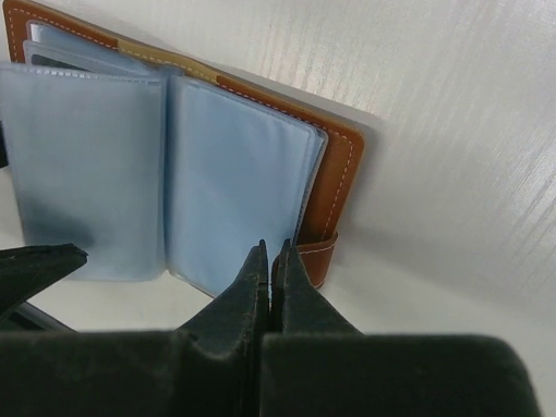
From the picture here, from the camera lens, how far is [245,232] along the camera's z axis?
166 mm

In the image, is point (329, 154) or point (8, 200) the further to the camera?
point (8, 200)

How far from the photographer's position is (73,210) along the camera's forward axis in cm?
17.0

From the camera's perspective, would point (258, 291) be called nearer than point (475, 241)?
Yes

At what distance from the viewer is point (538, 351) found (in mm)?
154

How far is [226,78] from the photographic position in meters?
0.152

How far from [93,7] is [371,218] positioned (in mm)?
134

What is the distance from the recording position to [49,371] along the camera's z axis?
3.3 centimetres

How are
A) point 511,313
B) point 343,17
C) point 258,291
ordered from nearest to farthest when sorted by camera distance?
point 258,291 < point 343,17 < point 511,313

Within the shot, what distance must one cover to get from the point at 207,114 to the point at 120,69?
3.8 cm

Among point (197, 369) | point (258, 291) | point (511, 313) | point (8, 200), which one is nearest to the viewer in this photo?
point (197, 369)

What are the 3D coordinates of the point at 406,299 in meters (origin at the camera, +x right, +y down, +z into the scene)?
(0.050, 0.036, 0.167)

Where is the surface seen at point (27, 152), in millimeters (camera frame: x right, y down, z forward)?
(-91, -20, 159)

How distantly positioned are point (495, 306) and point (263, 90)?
11.4 cm

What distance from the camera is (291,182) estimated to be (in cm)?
14.8

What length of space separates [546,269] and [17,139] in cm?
19.0

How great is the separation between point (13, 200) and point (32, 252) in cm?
10.5

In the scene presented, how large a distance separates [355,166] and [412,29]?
4.6 centimetres

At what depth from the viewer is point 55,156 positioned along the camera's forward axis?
15.8 centimetres

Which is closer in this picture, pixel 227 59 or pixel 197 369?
pixel 197 369

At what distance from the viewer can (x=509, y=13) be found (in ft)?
0.368

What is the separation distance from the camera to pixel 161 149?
16.4 cm

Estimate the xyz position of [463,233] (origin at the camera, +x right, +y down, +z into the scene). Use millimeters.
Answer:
(64, 9, 145)
